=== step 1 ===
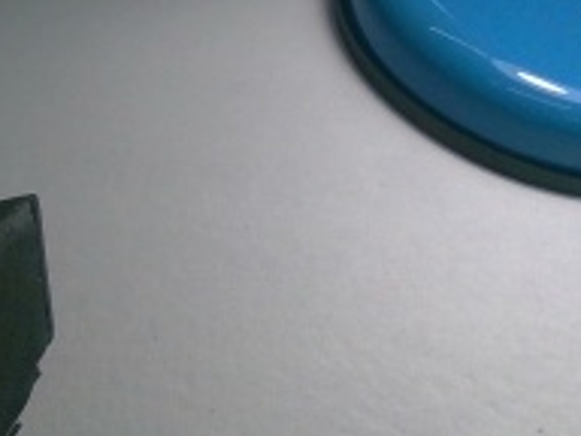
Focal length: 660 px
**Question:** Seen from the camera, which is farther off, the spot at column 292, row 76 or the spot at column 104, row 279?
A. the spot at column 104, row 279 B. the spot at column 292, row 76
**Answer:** B

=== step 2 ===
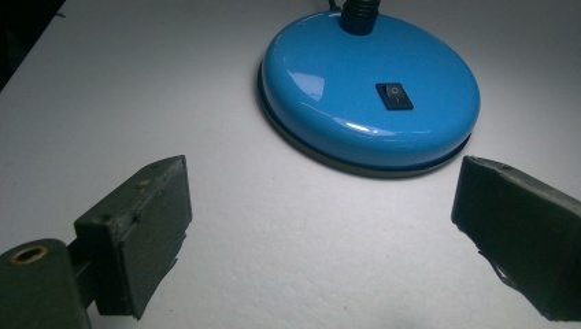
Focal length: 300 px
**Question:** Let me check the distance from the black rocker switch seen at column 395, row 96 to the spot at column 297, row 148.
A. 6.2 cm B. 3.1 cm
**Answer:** A

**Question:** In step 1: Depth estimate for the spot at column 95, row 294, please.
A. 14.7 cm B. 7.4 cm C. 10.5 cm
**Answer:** A

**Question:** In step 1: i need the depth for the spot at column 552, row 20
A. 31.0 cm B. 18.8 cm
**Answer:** B

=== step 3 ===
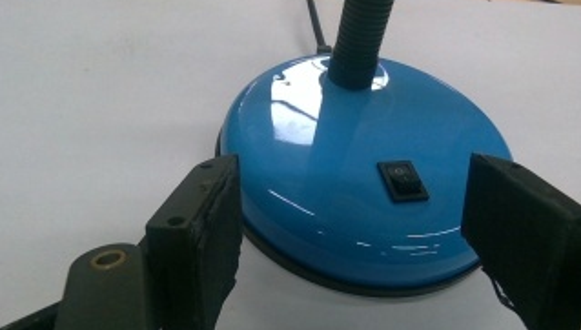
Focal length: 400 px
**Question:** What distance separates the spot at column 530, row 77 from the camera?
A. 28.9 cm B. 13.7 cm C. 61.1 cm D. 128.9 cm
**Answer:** A

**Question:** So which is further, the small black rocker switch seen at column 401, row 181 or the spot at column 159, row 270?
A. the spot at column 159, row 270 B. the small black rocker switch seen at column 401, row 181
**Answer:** B

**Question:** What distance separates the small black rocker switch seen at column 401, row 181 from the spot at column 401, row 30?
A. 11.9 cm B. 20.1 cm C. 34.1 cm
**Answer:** B

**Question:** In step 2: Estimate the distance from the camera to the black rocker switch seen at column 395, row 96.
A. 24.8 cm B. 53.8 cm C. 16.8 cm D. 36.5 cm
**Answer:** C

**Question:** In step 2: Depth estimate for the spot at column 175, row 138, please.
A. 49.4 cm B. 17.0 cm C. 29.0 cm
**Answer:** B

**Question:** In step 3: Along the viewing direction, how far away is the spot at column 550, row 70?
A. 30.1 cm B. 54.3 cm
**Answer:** A

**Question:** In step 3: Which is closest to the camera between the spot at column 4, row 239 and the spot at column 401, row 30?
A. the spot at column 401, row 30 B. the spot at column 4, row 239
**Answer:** B

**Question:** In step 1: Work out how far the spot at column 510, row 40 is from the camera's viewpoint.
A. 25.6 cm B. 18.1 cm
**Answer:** B

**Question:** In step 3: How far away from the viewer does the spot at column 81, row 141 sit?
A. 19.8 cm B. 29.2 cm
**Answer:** A

